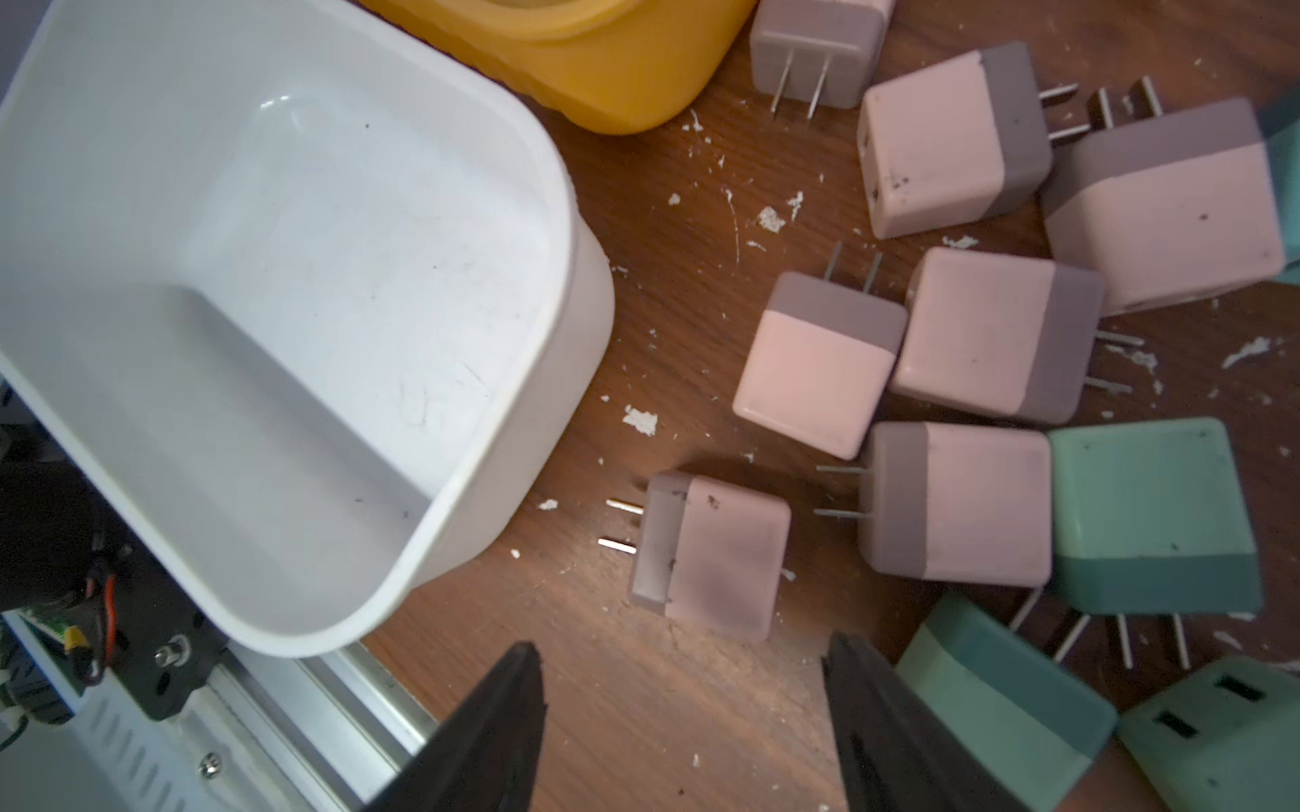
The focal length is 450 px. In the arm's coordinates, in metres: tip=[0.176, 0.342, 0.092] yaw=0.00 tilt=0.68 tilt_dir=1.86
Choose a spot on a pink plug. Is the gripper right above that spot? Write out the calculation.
Pink plug: pixel (711, 553)
Spot straight below the gripper: (710, 608)
Gap right in the picture ≈ 0.000 m
Gap up in the picture ≈ 0.016 m
Picture right, in the arm's axes = (cos(yaw), sin(yaw)) = (cos(0.00), sin(0.00)) = (1.000, 0.000)
Picture up, in the arm's axes = (-sin(yaw), cos(yaw)) = (0.000, 1.000)
Move = gap right × picture right + gap up × picture up = 0.000 × (1.000, 0.000) + 0.016 × (0.000, 1.000) = (0.000, 0.016) m
New position = tip + move = (0.176, 0.342) + (0.000, 0.016) = (0.176, 0.358) m
Distance to move = √(0.000² + 0.016²) = 0.016 m
Lined up (within 0.02 m)? 0.016 < 0.02, so yes
